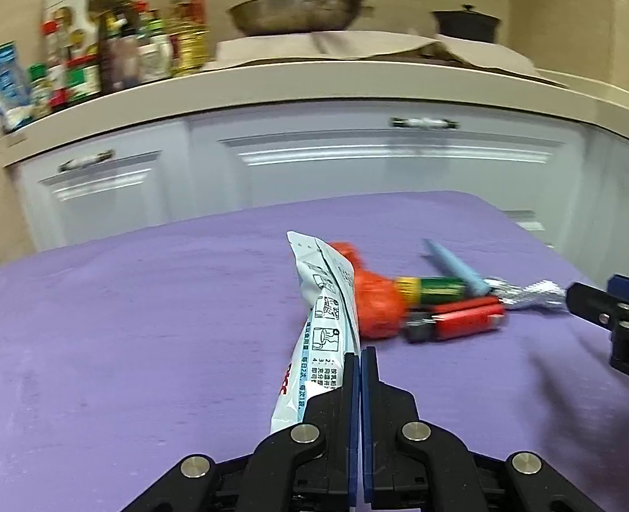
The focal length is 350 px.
Query: In terms of distance to the camera, which is greater: pixel <532, 289> or pixel <320, 247>?
Result: Pixel <532, 289> is more distant.
Query: Give an estimate of the distance between pixel <532, 289> and the purple tablecloth located at <96, 349>.
Result: 33.6 cm
Query: depth of the purple tablecloth located at <96, 349>
Result: I'd estimate 23.2 cm.
Query: For pixel <555, 458> and pixel <427, 361>, whose distance to the camera is larger?
Result: I think pixel <427, 361>.
Query: Camera-to-pixel <403, 422> range?
Result: It's roughly 8.1 cm from the lens.
Query: hey which is further back, pixel <179, 268> or pixel <396, 435>
Result: It's pixel <179, 268>.
